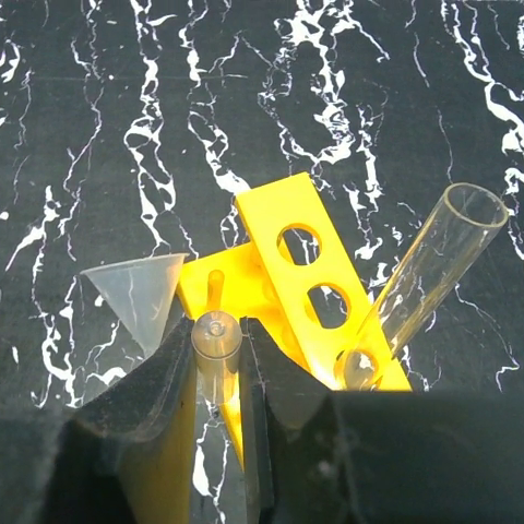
The yellow holed rack near (306, 341) — depth? Measure in centimeters. A rough figure will do. ~21 cm
The tube near (463, 224) — depth? Measure in centimeters. A rough figure will do. ~13 cm
The tube near (463, 224) width? Measure in centimeters. A rough figure will do. ~2 cm
